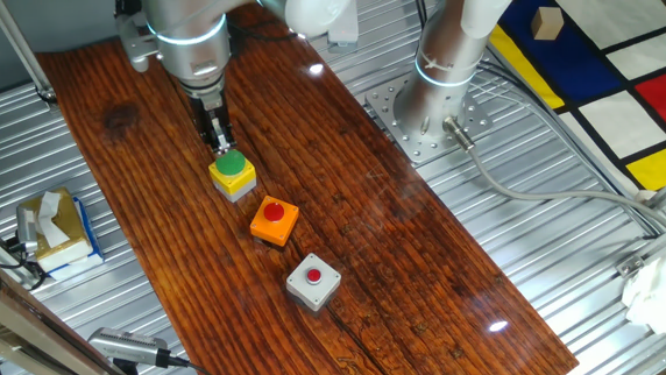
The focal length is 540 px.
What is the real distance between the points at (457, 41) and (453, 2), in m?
0.079
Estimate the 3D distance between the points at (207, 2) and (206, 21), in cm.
2.6
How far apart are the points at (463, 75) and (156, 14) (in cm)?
64.4
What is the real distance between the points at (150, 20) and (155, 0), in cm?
4.4
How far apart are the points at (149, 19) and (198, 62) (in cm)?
8.1
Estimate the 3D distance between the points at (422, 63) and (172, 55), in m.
0.560
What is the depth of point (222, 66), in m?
0.746
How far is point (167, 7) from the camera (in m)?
0.624
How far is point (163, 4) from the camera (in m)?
0.620
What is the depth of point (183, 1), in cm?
61.9
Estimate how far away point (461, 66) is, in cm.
103.3
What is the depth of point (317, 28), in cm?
64.2
